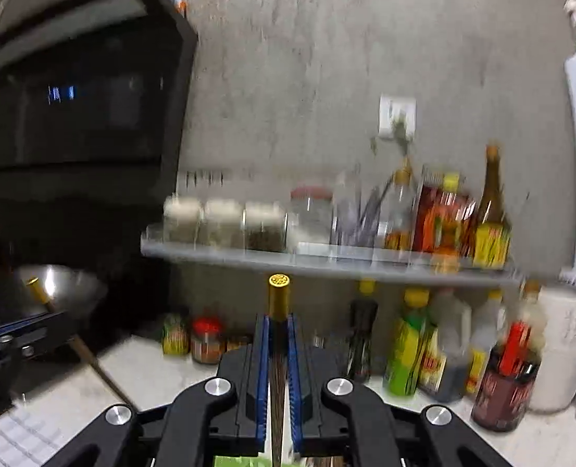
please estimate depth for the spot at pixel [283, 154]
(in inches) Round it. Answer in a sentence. Its depth is about 28 in.
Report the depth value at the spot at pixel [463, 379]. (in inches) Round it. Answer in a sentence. I'd estimate 22 in.
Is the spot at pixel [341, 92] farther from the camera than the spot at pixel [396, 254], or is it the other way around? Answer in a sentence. My answer is the spot at pixel [341, 92].
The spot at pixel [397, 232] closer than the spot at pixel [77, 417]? No
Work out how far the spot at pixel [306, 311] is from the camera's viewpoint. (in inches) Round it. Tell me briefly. Maybe 28 in.
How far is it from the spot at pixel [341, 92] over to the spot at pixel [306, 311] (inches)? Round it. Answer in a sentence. My estimate is 20 in.
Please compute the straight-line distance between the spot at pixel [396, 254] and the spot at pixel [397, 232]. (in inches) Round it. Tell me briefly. 2 in or so.
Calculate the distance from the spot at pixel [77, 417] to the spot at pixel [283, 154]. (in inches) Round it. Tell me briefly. Close to 27 in.
